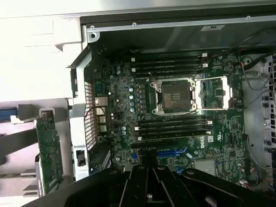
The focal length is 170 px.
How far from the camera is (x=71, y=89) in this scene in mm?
216

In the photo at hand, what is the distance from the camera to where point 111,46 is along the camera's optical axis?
282mm

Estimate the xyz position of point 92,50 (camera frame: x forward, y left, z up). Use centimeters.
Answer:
(22.1, 5.9, 7.2)

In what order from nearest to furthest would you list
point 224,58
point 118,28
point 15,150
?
1. point 118,28
2. point 15,150
3. point 224,58

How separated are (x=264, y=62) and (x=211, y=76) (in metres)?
0.13

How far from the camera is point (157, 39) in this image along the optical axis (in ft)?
0.90

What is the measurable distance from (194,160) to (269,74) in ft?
0.79

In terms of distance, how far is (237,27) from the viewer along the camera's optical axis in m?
0.24

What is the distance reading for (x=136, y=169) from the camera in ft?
0.35

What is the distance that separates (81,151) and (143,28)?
0.545 ft

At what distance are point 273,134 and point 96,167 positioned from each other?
14.64 inches

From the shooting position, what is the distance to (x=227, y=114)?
14.00 inches

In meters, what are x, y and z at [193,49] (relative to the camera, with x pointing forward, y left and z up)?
(0.346, -0.115, 0.114)

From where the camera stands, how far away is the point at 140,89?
13.59 inches

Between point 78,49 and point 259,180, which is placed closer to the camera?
point 78,49

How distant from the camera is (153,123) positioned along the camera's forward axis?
0.35 metres

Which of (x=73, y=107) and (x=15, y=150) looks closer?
(x=73, y=107)

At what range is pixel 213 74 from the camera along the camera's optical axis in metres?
0.35

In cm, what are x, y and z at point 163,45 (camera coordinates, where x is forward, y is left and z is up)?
(31.9, -4.8, 11.2)

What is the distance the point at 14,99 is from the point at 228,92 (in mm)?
438

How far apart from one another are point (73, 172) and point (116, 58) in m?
0.26

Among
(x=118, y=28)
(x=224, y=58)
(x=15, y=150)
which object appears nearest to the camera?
(x=118, y=28)

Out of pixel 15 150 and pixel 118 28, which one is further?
pixel 15 150
